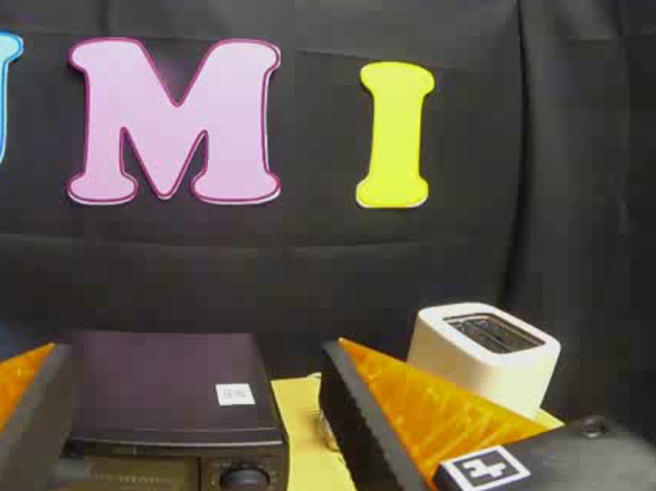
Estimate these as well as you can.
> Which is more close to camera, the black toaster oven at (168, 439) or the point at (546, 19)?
the black toaster oven at (168, 439)
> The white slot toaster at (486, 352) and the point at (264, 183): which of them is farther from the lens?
the point at (264, 183)
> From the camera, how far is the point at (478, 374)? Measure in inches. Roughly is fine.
22 in
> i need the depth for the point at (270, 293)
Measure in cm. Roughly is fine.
89 cm
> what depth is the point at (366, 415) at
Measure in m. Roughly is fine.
0.11 m
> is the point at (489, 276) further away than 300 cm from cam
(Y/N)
N
